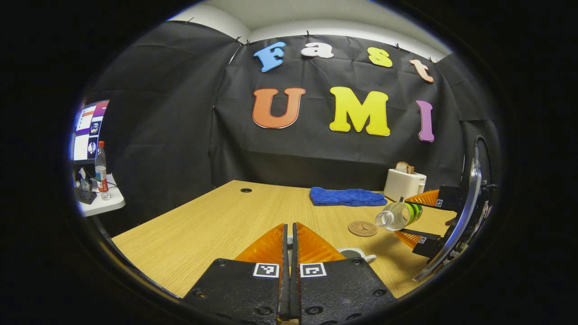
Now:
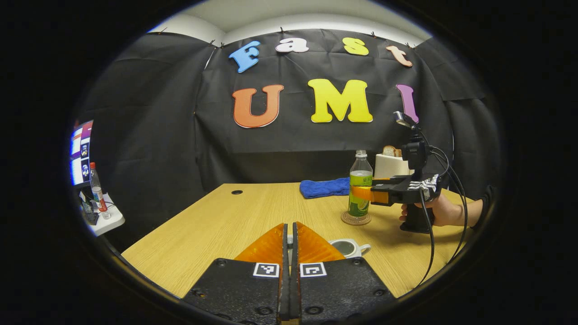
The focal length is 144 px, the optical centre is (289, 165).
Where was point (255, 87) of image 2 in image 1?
[277, 88]
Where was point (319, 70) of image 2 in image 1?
[343, 78]
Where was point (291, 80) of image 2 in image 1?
[313, 85]
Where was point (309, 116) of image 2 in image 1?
[328, 123]
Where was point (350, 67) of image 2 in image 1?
[373, 78]
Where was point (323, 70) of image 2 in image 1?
[346, 78]
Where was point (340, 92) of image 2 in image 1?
[361, 102]
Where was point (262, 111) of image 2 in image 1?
[282, 113]
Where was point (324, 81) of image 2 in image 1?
[346, 89]
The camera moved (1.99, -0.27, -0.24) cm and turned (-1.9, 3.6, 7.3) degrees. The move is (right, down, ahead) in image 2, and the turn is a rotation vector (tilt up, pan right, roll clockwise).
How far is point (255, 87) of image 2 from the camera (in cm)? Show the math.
In image 1: (277, 88)
Lens distortion: too large to triangulate
Estimated depth ≈ 74.8 cm
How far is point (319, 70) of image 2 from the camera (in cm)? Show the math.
In image 1: (343, 78)
Lens distortion: too large to triangulate
Estimated depth ≈ 66.8 cm
